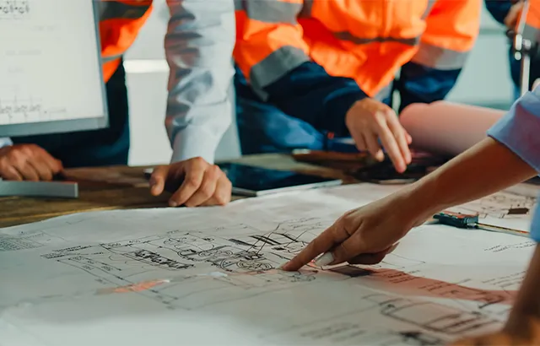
The physical length of the tablet device at x=267, y=180 comes to roughly 28 cm.
The breadth of the paper roll at x=447, y=126 is about 8 cm.
The z-distance from the camera to the tablet device at x=267, y=180 is 157 cm.
The camera is separated from the paper roll at x=447, y=126 by 170 cm.
